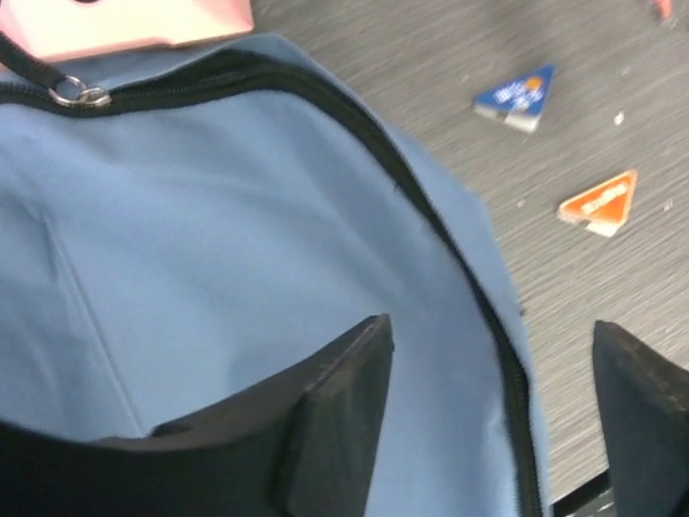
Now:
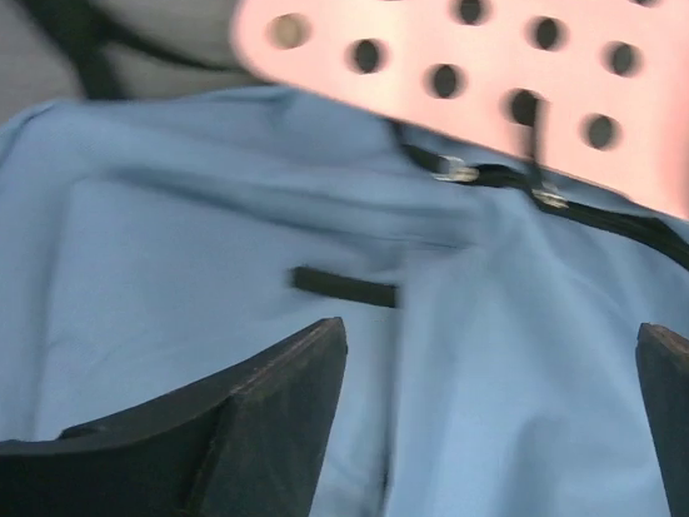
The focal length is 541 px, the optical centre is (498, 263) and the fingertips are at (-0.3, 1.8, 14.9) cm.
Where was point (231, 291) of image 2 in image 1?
out of view
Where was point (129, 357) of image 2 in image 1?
out of view
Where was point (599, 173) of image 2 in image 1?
[112, 31]
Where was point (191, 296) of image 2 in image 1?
out of view
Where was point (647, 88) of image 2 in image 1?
out of view
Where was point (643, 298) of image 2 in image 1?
[288, 155]
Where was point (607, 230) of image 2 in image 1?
[204, 101]
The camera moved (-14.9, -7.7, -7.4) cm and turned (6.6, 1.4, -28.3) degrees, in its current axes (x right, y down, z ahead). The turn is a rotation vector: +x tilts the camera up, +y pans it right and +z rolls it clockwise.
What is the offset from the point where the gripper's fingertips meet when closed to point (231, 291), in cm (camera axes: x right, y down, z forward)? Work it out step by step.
Match in image 1: out of view, so can't triangulate
Depth: about 23.0 cm
Right of the camera = (x - centre x) * depth / focal length = (231 - 498) * 23.0 / 541 = -11.4 cm
Down from the camera = (y - centre y) * depth / focal length = (291 - 263) * 23.0 / 541 = 1.2 cm
Offset = (right, down, depth) - fingertips = (-11.4, 1.2, 23.0) - (-0.3, 1.8, 14.9) = (-11.1, -0.6, 8.1) cm
Would closing now pinch that exact spot? no
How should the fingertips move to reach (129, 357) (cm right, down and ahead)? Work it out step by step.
Match in image 1: out of view, so can't triangulate
Depth: about 23.1 cm
Right of the camera: about -16.0 cm
Down from the camera: about 4.1 cm
Offset = (right, down, depth) - fingertips = (-16.0, 4.1, 23.1) - (-0.3, 1.8, 14.9) = (-15.7, 2.3, 8.2) cm
Would closing now pinch that exact spot? no
